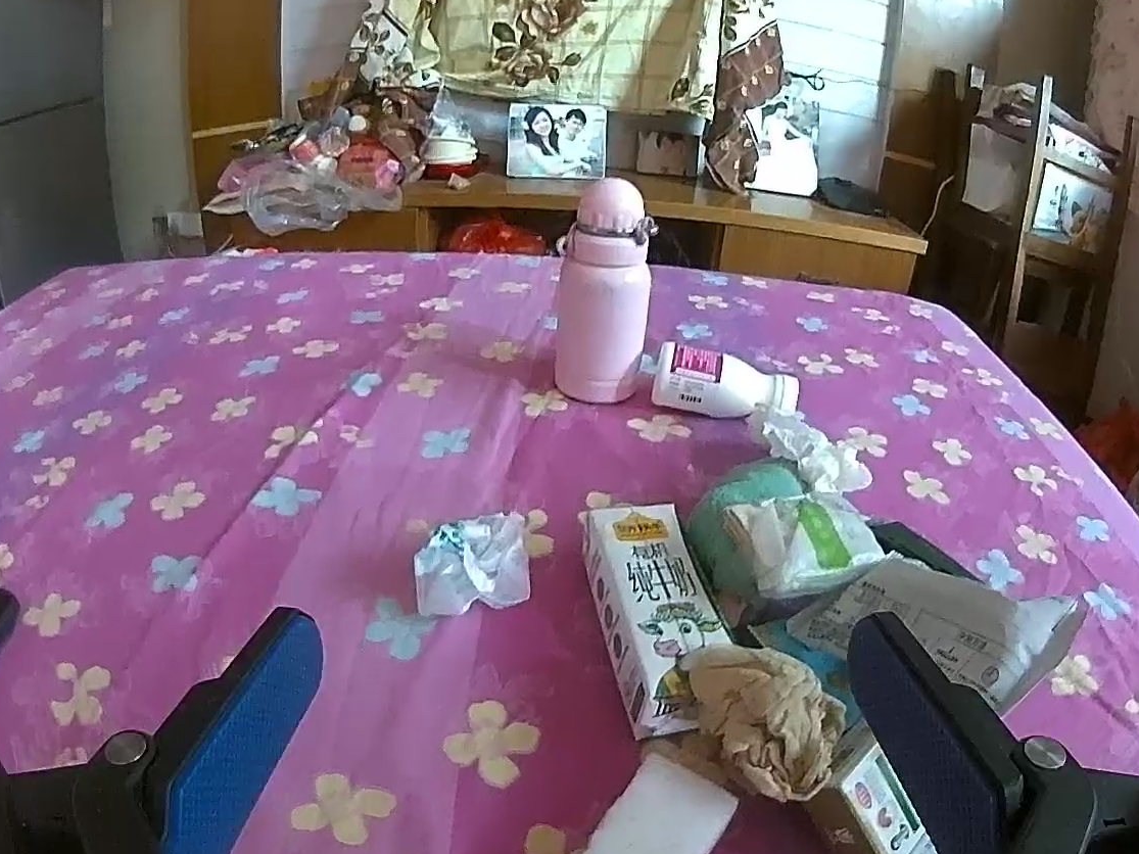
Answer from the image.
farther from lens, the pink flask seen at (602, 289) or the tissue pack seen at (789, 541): pink flask
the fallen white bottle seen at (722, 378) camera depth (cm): 45
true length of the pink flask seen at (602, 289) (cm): 17
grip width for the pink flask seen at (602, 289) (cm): 7
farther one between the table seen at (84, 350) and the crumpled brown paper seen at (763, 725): table
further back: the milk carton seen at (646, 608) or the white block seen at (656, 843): milk carton
